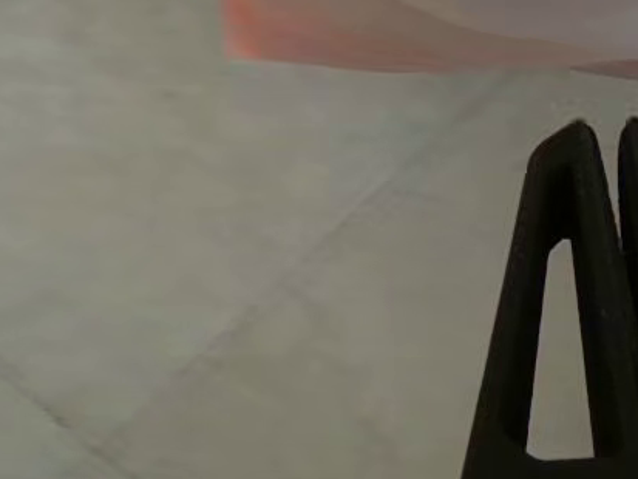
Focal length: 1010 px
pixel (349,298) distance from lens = 476 mm
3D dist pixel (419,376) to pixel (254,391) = 77 mm
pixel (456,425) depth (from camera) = 496 mm
